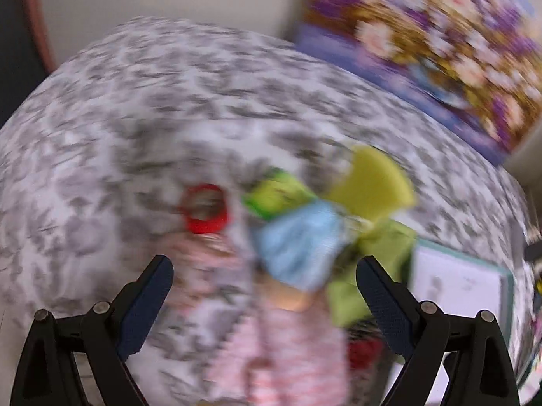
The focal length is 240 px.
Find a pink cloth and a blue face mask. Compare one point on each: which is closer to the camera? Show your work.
Pink cloth: at (284, 360), depth ≈ 17.4 cm
Blue face mask: at (297, 248), depth ≈ 19.6 cm
Compare the depths: 17.4 < 19.6
Answer: pink cloth
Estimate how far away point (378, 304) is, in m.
0.086
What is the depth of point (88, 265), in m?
0.202
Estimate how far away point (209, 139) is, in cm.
29.6
